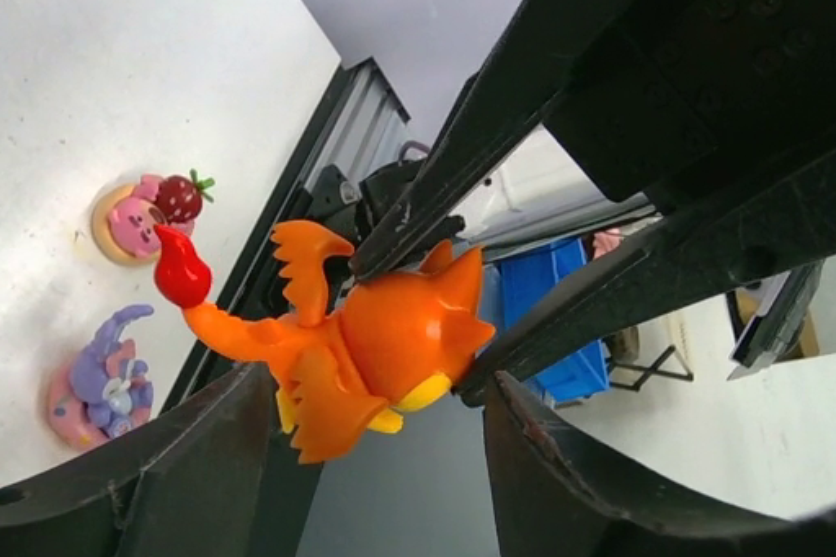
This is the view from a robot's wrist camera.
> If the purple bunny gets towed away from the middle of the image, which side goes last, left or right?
right
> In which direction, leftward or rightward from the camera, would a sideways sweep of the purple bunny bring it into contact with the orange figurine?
rightward
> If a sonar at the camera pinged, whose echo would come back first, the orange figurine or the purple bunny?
the orange figurine
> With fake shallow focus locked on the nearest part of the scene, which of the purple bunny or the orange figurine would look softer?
the purple bunny
